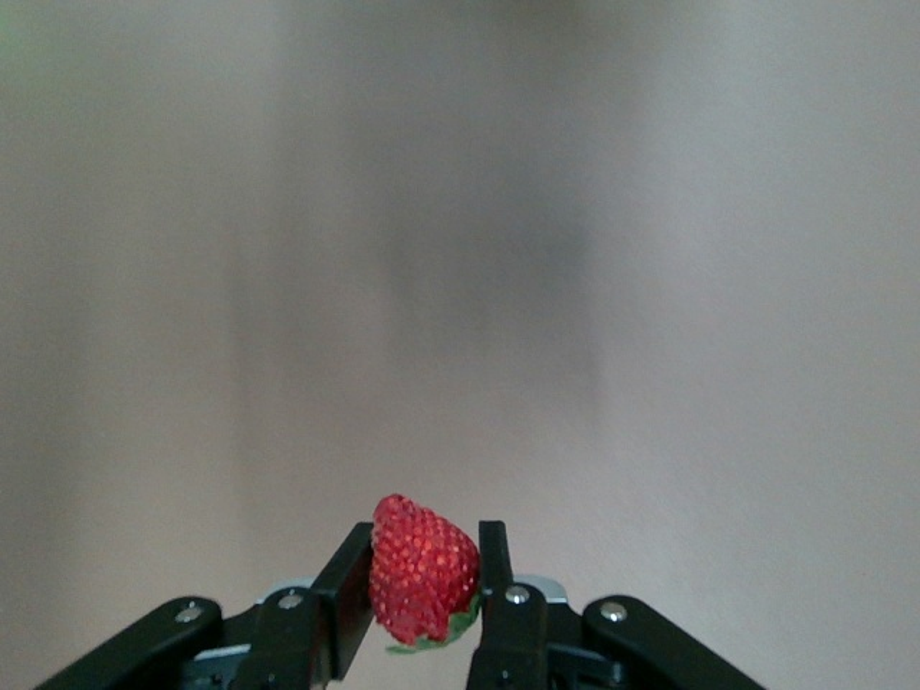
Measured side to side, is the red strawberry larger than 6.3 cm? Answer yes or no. no
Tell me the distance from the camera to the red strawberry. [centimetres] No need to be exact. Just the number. 13
